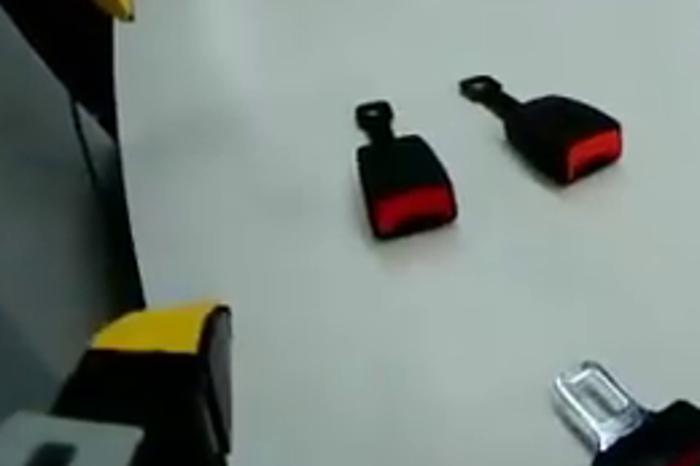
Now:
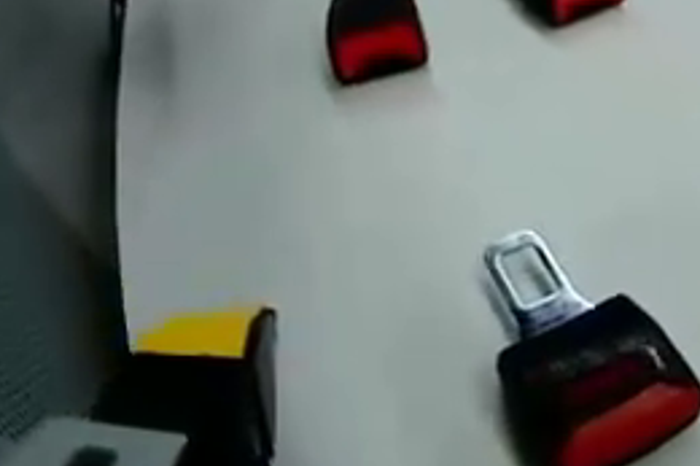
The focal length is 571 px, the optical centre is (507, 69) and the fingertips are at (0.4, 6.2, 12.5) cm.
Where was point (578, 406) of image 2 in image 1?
out of view
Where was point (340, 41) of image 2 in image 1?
[378, 202]
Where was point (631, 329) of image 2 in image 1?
[696, 422]
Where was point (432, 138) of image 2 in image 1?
[474, 289]
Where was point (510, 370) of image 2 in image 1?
out of view
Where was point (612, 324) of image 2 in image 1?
[681, 421]
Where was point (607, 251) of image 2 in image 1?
[649, 371]
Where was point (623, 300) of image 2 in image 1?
[682, 403]
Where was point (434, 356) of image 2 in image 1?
out of view
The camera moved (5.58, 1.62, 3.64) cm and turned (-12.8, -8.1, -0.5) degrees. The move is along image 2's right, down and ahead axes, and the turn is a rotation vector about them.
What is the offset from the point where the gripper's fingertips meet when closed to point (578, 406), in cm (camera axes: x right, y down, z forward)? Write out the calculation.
Same point in image 1: out of view, so can't triangulate
Estimated depth ≈ 12.4 cm
Right of the camera ≈ 1.8 cm
Down from the camera ≈ 8.4 cm
Offset = (right, down, depth) - fingertips = (1.8, 8.4, 12.4) - (0.4, 6.2, 12.5) = (1.4, 2.2, -0.1) cm
Between the fingers? no
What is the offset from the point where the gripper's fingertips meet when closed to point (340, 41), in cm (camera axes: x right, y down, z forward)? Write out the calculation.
Same point in image 1: (378, 202)
Lens distortion: small
With the camera's turn undone = (378, 202) rotated by (12.8, 8.1, 0.5) degrees = (463, 70)
Shift in x = 463 - 340 = 123 px
Pixels from centre = 463 - 507 = -44 px
Depth = (focal length · move right - pixels from centre · move ahead) / shift = (571 · 5.58 - (-44) · 3.64) / 123 = (3186.18 - (-160.16)) / 123 = 3346.34 / 123 = 27.2 cm
Right of the camera ≈ -8.2 cm
Down from the camera ≈ -1.4 cm
Offset = (right, down, depth) - fingertips = (-8.2, -1.4, 27.2) - (0.4, 6.2, 12.5) = (-8.6, -7.6, 14.7) cm
Between the fingers? no
